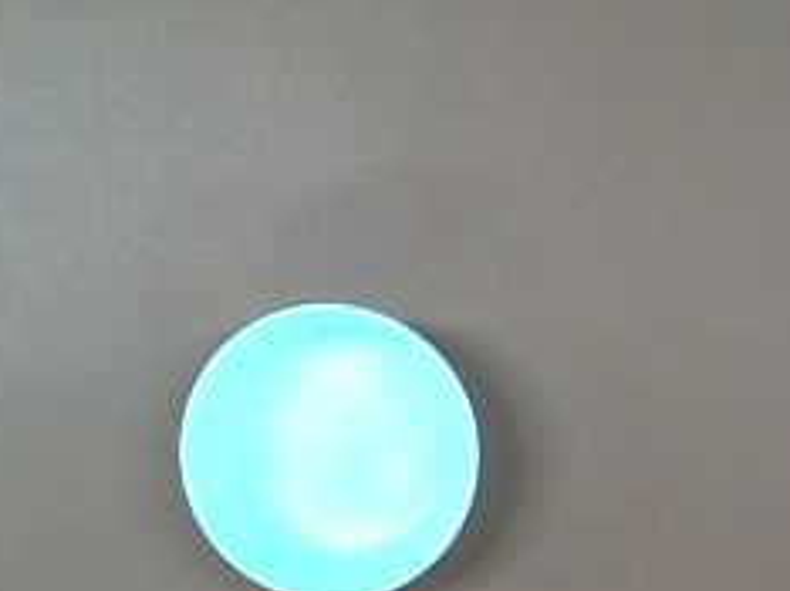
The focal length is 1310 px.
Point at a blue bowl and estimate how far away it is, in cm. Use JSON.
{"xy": [335, 454], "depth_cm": 55.3}
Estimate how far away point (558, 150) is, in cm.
55.1
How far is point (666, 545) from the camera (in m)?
0.56
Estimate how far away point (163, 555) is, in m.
0.57
